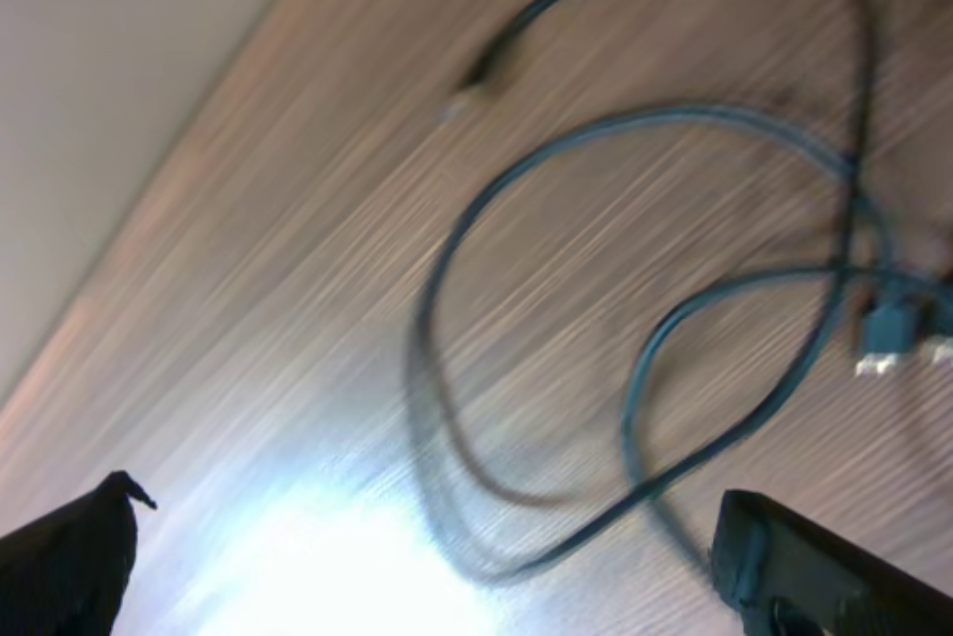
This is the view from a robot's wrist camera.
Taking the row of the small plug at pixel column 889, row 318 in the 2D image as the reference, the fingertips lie below it.
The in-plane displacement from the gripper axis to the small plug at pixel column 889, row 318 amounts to 16.8 cm right and 3.0 cm down.
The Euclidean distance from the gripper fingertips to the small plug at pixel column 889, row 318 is 21.4 cm.
